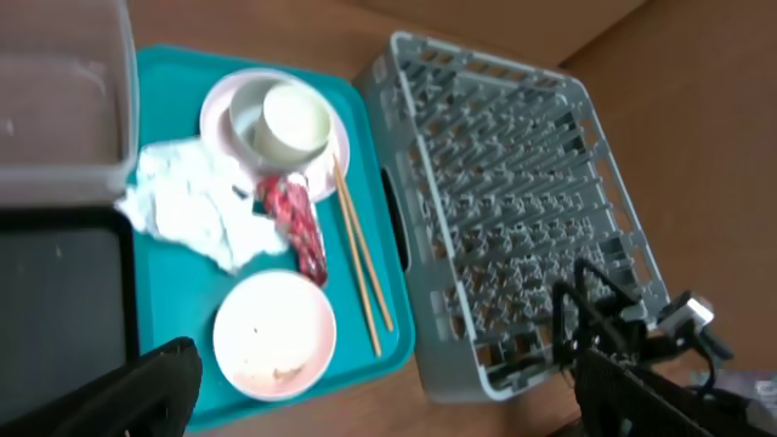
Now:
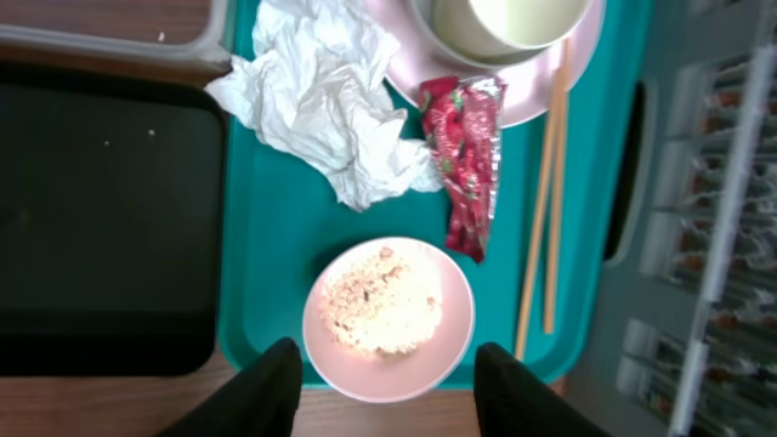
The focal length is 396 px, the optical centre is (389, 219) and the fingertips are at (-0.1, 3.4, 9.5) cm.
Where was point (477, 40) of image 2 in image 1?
[284, 152]
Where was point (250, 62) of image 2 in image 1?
[139, 188]
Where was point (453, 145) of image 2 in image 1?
[286, 213]
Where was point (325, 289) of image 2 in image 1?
[223, 333]
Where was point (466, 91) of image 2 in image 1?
[285, 182]
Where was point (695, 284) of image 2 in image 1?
[445, 253]
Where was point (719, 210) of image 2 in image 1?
[438, 217]
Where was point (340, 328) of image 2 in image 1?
[243, 363]
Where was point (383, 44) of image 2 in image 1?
[228, 165]
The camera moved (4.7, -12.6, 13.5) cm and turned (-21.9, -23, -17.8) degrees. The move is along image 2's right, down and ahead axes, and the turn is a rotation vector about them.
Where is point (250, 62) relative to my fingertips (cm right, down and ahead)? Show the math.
In image 1: (139, 188)
Lens distortion: small
With the camera's turn undone = (139, 188) rotated by (21.9, 23, 17.8) degrees = (349, -12)
Disparity in x = 349 - 250 = 99 px
Pixels from centre = 349 - 389 = -40 px
Depth = (focal length * move right - pixels from centre * move ahead) / disparity = (396 * 4.7 - (-40) * 13.5) / 99 = (1861.2 - (-540)) / 99 = 2401.2 / 99 = 24.3 cm
Right of the camera = (x - centre x) * depth / focal length = (250 - 389) * 24.3 / 396 = -8.5 cm
Down from the camera = (y - centre y) * depth / focal length = (62 - 219) * 24.3 / 396 = -9.6 cm
From the fingertips = (right, down, depth) - fingertips = (-8.5, -9.6, 24.3) - (-0.1, 3.4, 9.5) = (-8.4, -13.0, 14.8) cm
Would closing now pinch that exact spot? no
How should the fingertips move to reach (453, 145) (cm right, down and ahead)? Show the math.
In image 1: (286, 213)
Lens distortion: small
With the camera's turn undone = (286, 213) rotated by (21.9, 23, 17.8) degrees = (478, 46)
Disparity in y = 46 - 145 = -99 px
Pixels from centre = 46 - 219 = -173 px
Depth = (focal length * move down - pixels from centre * move ahead) / disparity = (396 * (-12.6) - (-173) * 13.5) / (-99) = (-4989.6 - (-2335.5)) / (-99) = -2654.1 / (-99) = 26.8 cm
Right of the camera = (x - centre x) * depth / focal length = (453 - 389) * 26.8 / 396 = 4.3 cm
Down from the camera = (y - centre y) * depth / focal length = (145 - 219) * 26.8 / 396 = -5.0 cm
From the fingertips = (right, down, depth) - fingertips = (4.3, -5.0, 26.8) - (-0.1, 3.4, 9.5) = (4.4, -8.4, 17.3) cm
Would closing now pinch that exact spot? no
